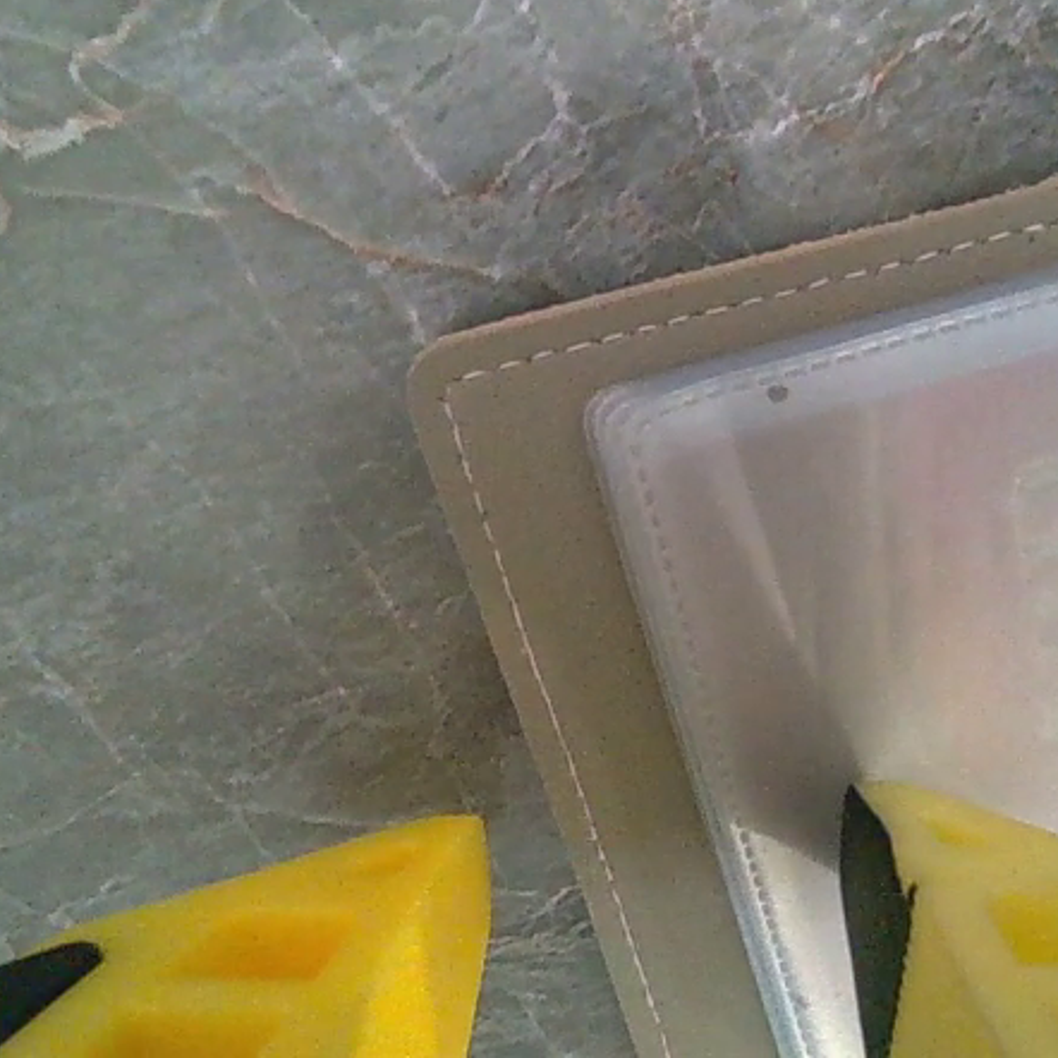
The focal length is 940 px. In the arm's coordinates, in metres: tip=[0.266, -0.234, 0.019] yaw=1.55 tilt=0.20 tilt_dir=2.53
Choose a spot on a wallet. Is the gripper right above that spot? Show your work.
Wallet: at (1016, 501)
Where the gripper would land: (655, 786)
Gap right in the image ≈ 0.034 m
Gap up in the image ≈ 0.033 m
Image right, in the arm's axes = (cos(yaw), sin(yaw)) = (cos(1.55), sin(1.55)) = (0.021, 1.000)
Image up, in the arm's axes = (-sin(yaw), cos(yaw)) = (-1.000, 0.021)
Move = gap right * image right + gap up * image up = 0.034 * (0.021, 1.000) + 0.033 * (-1.000, 0.021) = (-0.032, 0.035) m
New position = tip + move = (0.266, -0.234) + (-0.032, 0.035) = (0.234, -0.199) m
Distance to move = sqrt((-0.032)^2 + 0.035^2) = 0.047 m
Lined up (within 0.02 m)? 0.047 >= 0.02, so no
